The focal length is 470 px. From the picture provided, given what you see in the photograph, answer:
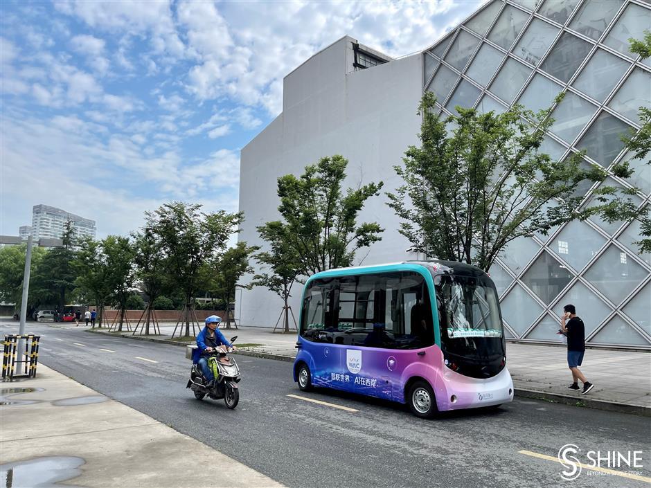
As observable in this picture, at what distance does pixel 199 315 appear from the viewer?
203ft

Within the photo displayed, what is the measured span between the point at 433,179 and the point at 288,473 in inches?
382

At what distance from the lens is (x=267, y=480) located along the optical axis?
480 cm

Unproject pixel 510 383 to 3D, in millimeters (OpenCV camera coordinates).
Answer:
(3388, 2568, 8641)

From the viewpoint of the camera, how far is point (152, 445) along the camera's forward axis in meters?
6.06

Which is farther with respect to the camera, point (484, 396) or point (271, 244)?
point (271, 244)

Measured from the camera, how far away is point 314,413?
27.2ft

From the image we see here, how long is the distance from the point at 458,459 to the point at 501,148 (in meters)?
9.05

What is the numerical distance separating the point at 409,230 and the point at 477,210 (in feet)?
8.90

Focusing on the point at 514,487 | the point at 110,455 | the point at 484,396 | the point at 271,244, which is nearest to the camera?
the point at 514,487

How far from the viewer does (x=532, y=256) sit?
74.6 ft

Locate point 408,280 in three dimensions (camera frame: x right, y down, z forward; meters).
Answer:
(1.58, 0.69, 8.89)

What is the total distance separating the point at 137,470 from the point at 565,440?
568cm

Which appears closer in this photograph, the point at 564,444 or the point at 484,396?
the point at 564,444

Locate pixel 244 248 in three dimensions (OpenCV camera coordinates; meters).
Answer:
(-6.15, 0.32, 35.91)

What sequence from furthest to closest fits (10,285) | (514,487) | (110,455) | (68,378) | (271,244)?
(10,285), (271,244), (68,378), (110,455), (514,487)

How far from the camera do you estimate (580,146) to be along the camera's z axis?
21.7 metres

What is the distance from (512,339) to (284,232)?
1281cm

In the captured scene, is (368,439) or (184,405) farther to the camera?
(184,405)

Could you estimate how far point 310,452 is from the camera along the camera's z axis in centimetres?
586

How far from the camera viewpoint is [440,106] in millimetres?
27859

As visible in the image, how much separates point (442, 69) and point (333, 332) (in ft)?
75.3

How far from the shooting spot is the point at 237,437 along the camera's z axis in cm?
655
